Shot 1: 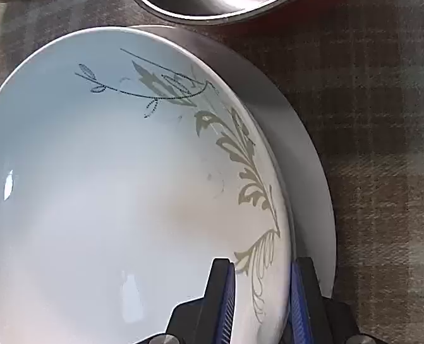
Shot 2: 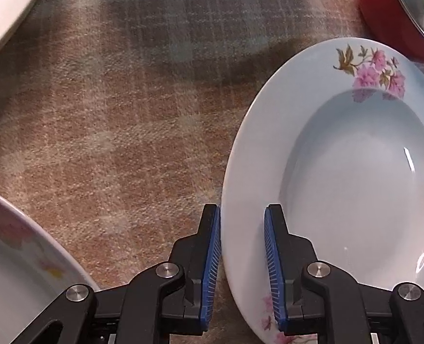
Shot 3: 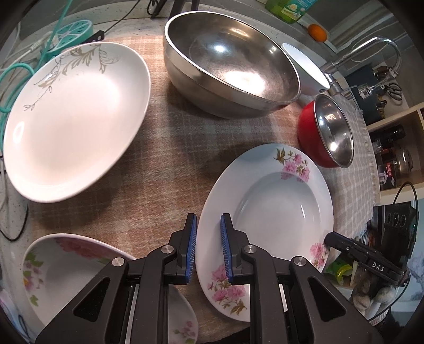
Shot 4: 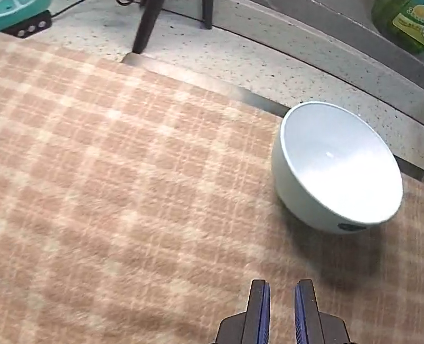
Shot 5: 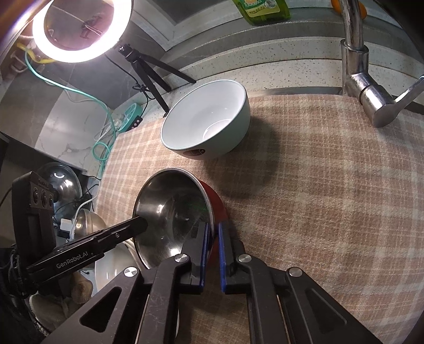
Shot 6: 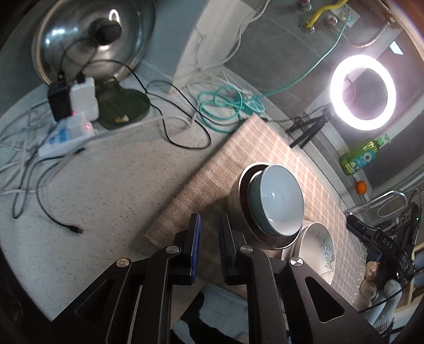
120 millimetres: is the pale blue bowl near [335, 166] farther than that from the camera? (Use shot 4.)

Yes

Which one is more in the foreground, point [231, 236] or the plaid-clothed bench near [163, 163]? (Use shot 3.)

point [231, 236]

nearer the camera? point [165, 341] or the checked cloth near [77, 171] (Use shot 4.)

point [165, 341]

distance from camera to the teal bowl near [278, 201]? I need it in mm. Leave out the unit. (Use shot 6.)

222

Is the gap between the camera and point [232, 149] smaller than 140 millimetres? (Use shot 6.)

No

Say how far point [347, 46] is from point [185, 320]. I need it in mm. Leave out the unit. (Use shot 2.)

154

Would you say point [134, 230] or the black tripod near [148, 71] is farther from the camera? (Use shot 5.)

black tripod near [148, 71]

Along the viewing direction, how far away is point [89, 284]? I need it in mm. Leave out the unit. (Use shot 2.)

103

